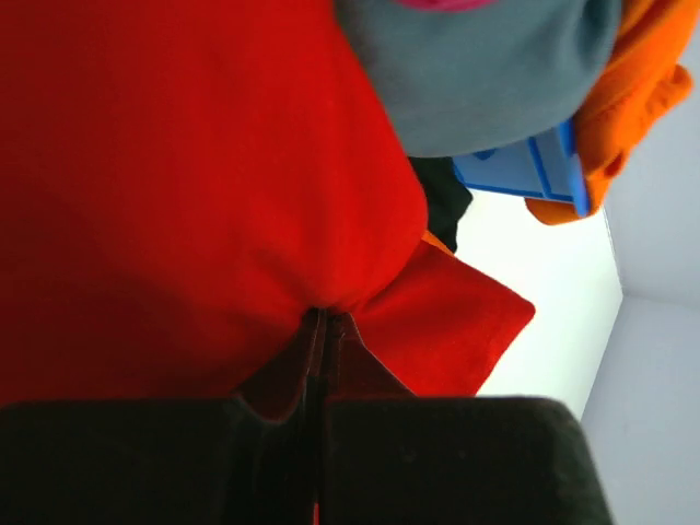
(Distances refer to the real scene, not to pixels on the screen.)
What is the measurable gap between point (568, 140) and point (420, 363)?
0.100 metres

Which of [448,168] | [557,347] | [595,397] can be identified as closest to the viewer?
[448,168]

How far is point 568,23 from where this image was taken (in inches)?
4.07

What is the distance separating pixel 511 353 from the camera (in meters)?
0.433

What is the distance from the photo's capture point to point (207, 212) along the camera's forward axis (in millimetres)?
103

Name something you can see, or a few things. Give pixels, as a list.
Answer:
- red cloth [164, 164]

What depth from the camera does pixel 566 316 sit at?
562 mm

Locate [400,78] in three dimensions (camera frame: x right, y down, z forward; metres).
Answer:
(0.011, -0.045, 0.102)

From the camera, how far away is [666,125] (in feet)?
1.329

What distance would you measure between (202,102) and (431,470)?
3.42 inches

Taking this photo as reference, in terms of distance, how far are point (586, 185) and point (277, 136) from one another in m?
0.150

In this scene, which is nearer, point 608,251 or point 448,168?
point 448,168

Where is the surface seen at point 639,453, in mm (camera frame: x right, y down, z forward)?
(532, 345, 786)

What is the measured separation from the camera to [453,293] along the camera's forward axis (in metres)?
0.170

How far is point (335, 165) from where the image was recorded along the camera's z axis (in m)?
0.114

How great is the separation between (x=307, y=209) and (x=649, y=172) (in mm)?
512

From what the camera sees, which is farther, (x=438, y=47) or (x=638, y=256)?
(x=638, y=256)

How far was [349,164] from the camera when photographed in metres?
0.117
